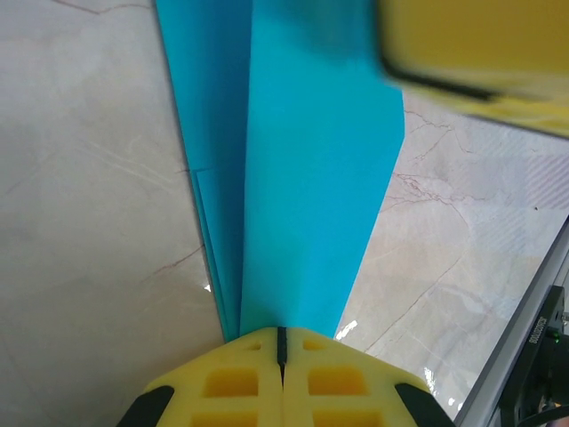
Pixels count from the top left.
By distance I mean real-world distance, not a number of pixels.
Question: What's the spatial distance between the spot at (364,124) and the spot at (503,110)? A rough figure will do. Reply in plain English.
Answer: The Euclidean distance from the spot at (364,124) to the spot at (503,110) measures 5 cm.

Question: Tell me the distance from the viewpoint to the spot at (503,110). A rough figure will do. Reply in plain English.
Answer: The camera sees the spot at (503,110) at a depth of 7 cm.

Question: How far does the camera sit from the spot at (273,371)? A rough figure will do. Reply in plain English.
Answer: The camera sees the spot at (273,371) at a depth of 7 cm.

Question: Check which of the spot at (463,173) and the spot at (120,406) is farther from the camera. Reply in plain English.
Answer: Between the spot at (120,406) and the spot at (463,173), the one that lies farther from the camera is the spot at (463,173).

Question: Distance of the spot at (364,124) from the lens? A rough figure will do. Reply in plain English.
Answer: The spot at (364,124) appears at a camera distance of 12 cm.

